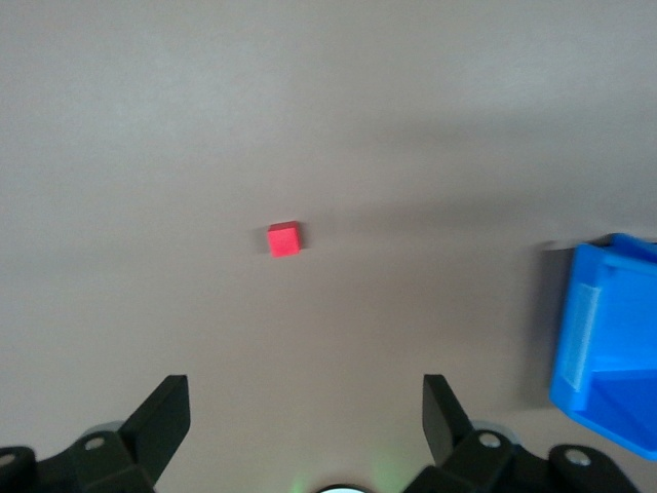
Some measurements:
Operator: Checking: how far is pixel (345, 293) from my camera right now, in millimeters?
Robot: 558
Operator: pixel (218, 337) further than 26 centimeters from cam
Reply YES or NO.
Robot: YES.
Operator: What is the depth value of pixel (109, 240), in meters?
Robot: 0.533
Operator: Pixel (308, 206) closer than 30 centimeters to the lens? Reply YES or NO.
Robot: NO.
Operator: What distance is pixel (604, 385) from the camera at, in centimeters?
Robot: 58.1
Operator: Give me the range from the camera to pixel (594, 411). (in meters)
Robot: 0.537
